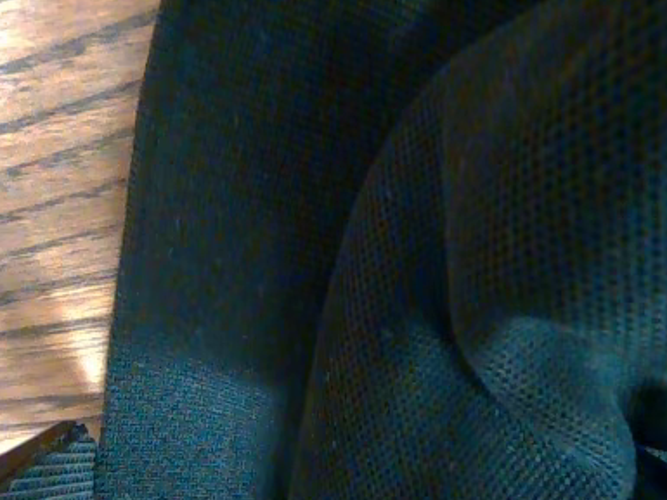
- What is the lateral distance, with direction, from the gripper tips to the dark fabric located at <506, 294>?
- 2.0cm right.
- From where this photo was taken, how far away is the dark fabric located at <506, 294>?
- About 6.4cm.
